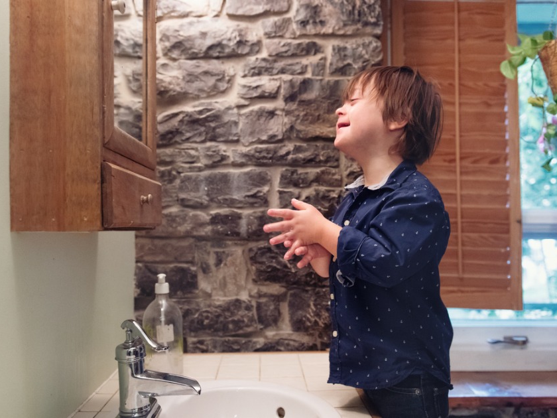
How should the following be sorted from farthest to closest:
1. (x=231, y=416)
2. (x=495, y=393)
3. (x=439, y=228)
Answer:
(x=495, y=393) > (x=231, y=416) > (x=439, y=228)

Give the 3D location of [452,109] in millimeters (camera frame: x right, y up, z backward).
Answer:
(625, 355, -1619)

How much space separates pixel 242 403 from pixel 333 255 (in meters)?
0.43

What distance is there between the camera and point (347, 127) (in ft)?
3.53

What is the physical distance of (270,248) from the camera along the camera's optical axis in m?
1.48

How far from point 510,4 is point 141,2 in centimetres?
131

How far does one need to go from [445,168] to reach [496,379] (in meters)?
0.75

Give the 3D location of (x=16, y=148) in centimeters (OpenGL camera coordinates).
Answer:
(-41, 10, -75)

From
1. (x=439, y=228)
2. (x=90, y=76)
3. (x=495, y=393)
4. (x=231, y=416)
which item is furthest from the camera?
(x=495, y=393)

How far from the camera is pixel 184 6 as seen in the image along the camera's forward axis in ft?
4.92

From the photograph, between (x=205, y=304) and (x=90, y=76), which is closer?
(x=90, y=76)

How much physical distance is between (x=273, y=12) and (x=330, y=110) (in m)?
0.37

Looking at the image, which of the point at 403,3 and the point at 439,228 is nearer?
the point at 439,228

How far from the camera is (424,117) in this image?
1068mm

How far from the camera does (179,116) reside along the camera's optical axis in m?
1.51

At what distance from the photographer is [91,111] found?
0.72 meters

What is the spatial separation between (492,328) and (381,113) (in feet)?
3.59

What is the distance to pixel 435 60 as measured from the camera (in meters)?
1.63

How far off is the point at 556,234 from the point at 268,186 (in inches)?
44.1

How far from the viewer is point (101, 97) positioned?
0.73 metres

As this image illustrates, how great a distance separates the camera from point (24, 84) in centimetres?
75

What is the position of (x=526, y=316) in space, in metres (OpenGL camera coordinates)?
(0.96, -0.41, -1.73)

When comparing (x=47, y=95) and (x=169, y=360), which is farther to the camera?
(x=169, y=360)
